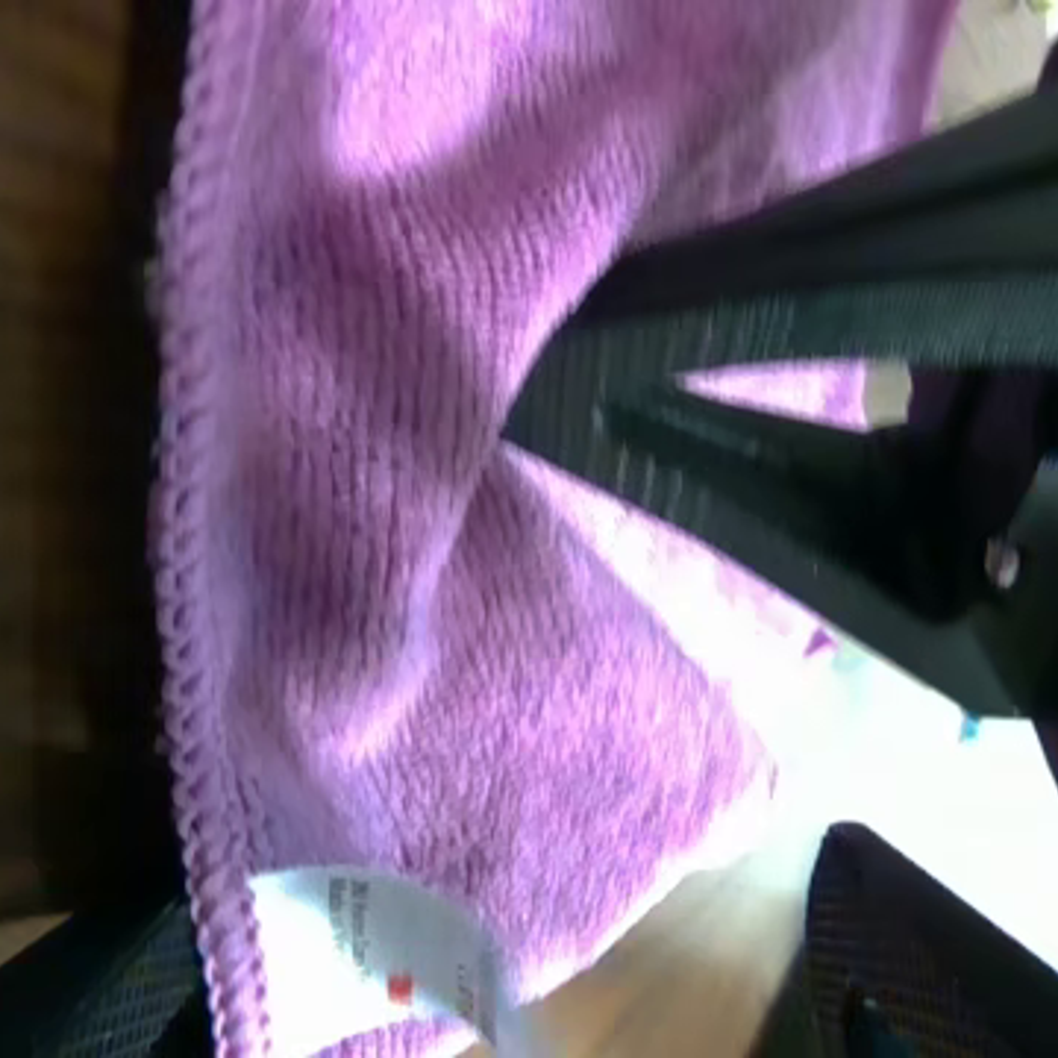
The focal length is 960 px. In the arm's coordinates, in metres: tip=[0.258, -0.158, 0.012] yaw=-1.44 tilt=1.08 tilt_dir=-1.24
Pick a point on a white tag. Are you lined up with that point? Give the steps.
White tag: at (380, 953)
Spot straight below the gripper: (346, 807)
Error right in the image ≈ -0.003 m
Error up in the image ≈ -0.015 m
Image right, in the arm's axes = (cos(yaw), sin(yaw)) = (cos(-1.44), sin(-1.44)) = (0.130, -0.991)
Image up, in the arm's axes = (-sin(yaw), cos(yaw)) = (0.991, 0.130)
Move = error right * image right + error up * image up = -0.003 * (0.130, -0.991) + (-0.015) * (0.991, 0.130) = (-0.015, 0.001) m
New position = tip + move = (0.258, -0.158) + (-0.015, 0.001) = (0.243, -0.157) m
Distance to move = sqrt((-0.015)^2 + 0.001^2) = 0.015 m
Lined up (within 0.02 m)? 0.015 < 0.02, so yes
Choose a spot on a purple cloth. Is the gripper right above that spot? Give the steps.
Purple cloth: at (451, 692)
Spot straight below the gripper: (346, 807)
Error right in the image ≈ 0.020 m
Error up in the image ≈ 0.006 m
Image right, in the arm's axes = (cos(yaw), sin(yaw)) = (cos(-1.44), sin(-1.44)) = (0.130, -0.991)
Image up, in the arm's axes = (-sin(yaw), cos(yaw)) = (0.991, 0.130)
Move = error right * image right + error up * image up = 0.020 * (0.130, -0.991) + 0.006 * (0.991, 0.130) = (0.009, -0.019) m
New position = tip + move = (0.258, -0.158) + (0.009, -0.019) = (0.267, -0.177) m
Distance to move = sqrt(0.009^2 + (-0.019)^2) = 0.021 m
Lined up (within 0.02 m)? 0.021 >= 0.02, so no
